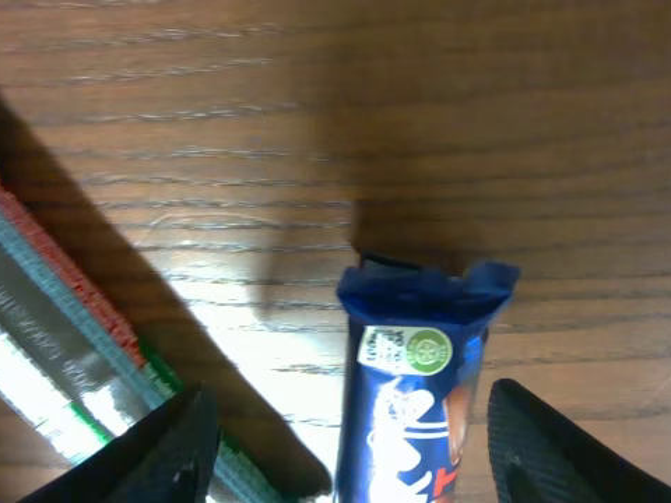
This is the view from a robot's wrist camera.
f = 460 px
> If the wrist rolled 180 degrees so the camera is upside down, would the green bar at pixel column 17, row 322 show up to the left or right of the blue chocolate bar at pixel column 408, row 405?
Right
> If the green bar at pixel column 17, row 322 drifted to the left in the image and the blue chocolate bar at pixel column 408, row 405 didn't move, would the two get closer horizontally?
No
